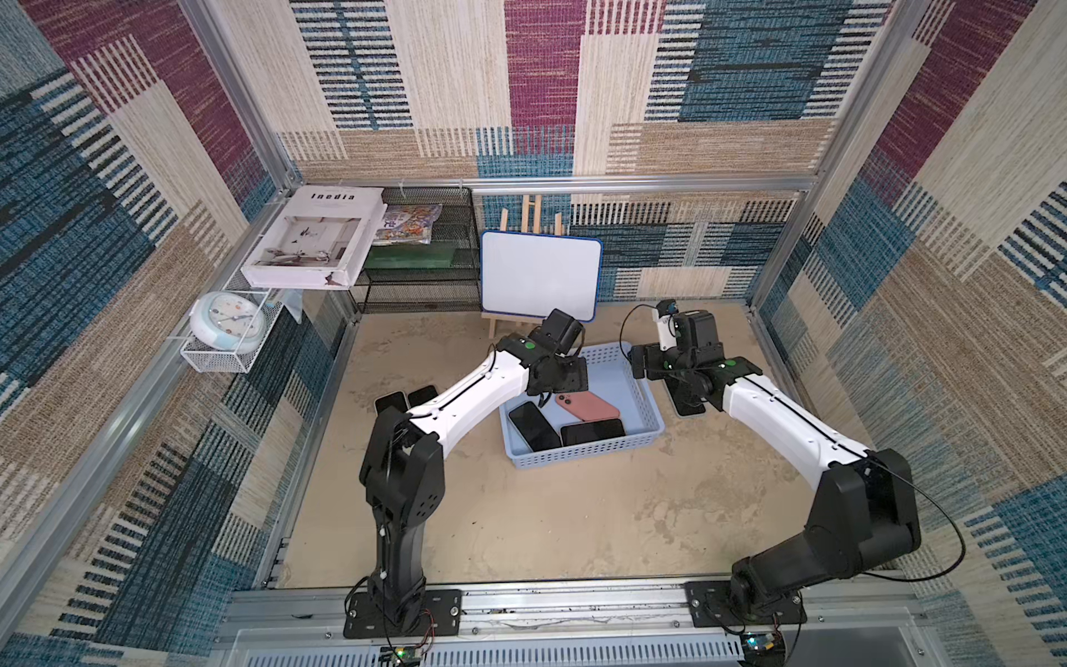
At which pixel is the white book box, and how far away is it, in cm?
(323, 235), 76.7 cm
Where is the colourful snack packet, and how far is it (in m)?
(406, 223), 0.864 m
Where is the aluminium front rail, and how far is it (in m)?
(844, 623), 0.733 m
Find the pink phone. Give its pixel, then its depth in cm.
(587, 406), 100.3 cm
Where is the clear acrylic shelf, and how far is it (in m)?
(225, 362), 0.673 m
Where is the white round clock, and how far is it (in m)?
(233, 323), 0.677 m
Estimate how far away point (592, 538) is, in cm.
83.5
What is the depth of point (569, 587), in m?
0.782
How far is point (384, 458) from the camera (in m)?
0.505
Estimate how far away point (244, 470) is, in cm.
81.2
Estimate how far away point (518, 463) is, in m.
0.887
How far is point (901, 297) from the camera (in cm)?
76.5
